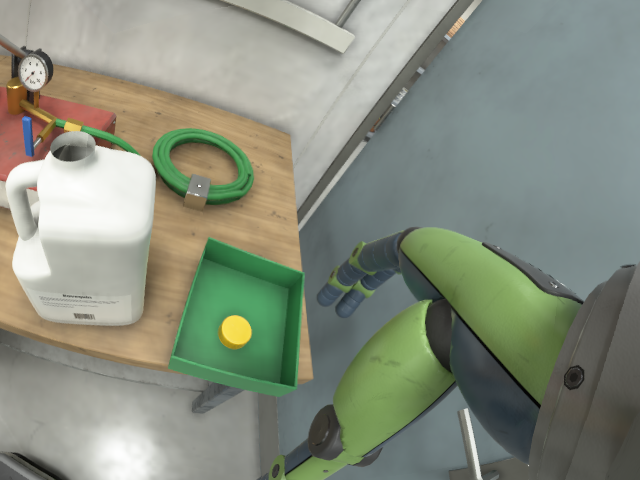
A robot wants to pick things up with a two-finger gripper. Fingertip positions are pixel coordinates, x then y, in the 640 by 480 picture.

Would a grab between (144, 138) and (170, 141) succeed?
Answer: No

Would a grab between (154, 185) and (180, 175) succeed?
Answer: Yes

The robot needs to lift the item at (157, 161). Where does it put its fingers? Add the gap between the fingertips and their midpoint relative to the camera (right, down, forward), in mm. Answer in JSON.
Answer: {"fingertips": [[149, 150], [173, 157]], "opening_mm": 56, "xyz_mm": [-334, -181, 566]}

